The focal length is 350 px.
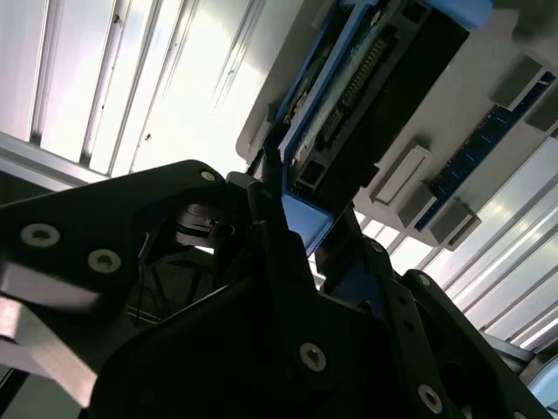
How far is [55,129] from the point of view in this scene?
271 millimetres

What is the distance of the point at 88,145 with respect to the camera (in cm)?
27.9

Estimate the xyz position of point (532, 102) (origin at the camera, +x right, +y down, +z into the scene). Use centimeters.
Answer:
(16.5, -6.8, 22.1)

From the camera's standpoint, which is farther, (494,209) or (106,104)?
(494,209)

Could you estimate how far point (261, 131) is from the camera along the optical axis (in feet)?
0.823

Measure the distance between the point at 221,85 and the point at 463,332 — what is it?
22.1 cm

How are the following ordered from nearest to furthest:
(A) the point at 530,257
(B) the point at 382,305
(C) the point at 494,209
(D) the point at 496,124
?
1. (B) the point at 382,305
2. (D) the point at 496,124
3. (C) the point at 494,209
4. (A) the point at 530,257

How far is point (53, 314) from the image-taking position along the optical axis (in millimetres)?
61

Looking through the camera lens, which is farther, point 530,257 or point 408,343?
point 530,257

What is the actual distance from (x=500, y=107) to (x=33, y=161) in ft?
1.201

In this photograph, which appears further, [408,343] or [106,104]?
[106,104]

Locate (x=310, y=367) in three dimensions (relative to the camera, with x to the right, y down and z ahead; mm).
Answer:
(6, 28, 61)

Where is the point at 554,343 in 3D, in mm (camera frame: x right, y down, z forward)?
(315, 154, 389)

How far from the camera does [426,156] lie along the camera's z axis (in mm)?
260

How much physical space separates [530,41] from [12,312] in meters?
0.154

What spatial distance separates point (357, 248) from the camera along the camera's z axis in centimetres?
12.1

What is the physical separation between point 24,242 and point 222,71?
21.5 cm

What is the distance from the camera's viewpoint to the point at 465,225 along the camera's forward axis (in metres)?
0.279

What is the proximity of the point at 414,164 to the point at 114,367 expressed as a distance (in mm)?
255

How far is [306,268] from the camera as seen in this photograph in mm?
85

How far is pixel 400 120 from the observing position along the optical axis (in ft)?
0.338

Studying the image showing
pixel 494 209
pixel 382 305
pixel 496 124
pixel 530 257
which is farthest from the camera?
pixel 530 257

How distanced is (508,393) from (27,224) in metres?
0.112
